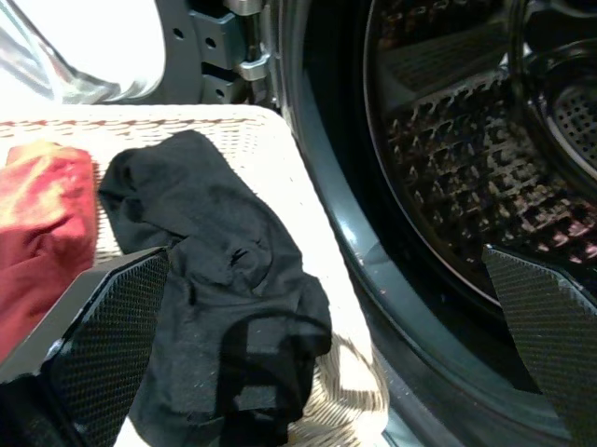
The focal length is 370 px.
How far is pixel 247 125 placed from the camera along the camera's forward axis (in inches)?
15.62

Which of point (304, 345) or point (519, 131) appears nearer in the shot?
point (304, 345)

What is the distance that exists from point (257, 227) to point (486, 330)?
0.690ft

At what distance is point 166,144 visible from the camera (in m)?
0.35

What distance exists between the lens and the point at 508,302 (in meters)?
0.10

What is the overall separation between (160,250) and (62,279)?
241 mm

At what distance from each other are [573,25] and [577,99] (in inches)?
3.92

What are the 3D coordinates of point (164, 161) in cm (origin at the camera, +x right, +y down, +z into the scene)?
(-11.2, -5.2, 31.0)

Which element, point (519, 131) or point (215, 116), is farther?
point (519, 131)

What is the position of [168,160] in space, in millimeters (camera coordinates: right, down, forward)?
(-109, -53, 311)

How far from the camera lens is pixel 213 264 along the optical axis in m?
0.28

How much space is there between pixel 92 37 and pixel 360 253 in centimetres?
32.0

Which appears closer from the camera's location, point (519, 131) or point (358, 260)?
point (358, 260)

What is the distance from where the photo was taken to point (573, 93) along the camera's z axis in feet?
1.69

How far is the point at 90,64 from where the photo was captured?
13.07 inches

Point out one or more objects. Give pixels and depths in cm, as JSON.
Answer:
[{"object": "black garment", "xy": [215, 279], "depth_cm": 28.2}]

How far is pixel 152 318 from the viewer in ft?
0.30

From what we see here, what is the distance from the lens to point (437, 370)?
0.30 metres
